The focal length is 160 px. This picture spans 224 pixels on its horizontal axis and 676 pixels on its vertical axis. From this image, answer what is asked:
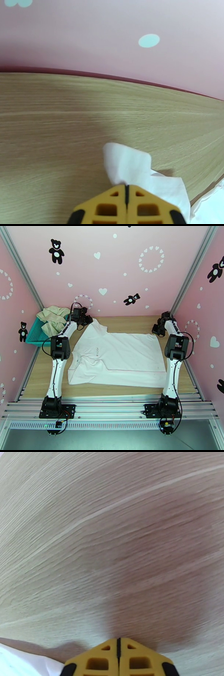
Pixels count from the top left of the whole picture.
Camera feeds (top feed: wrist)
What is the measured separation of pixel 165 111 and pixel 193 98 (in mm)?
113

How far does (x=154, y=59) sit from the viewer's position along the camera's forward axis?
175 mm

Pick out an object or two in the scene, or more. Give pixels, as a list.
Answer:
- T-shirt [129,165]

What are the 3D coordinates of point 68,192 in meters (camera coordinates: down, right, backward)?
(0.075, -0.042, -0.127)

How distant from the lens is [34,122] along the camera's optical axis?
13.0cm

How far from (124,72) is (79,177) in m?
0.14

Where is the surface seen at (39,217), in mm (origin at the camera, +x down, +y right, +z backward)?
(95, -70, -103)

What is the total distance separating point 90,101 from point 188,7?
0.449 feet

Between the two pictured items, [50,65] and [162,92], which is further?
[162,92]

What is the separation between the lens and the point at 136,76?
20.9 cm

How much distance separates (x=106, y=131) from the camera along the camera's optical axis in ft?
0.55

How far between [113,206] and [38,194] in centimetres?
8.5

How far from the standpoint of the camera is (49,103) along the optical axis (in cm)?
14.2

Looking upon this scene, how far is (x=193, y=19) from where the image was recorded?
0.11 metres

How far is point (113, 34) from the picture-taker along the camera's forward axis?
0.13m

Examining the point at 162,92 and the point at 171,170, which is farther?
the point at 162,92

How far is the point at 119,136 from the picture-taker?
0.17 meters

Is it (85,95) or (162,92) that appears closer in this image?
(85,95)
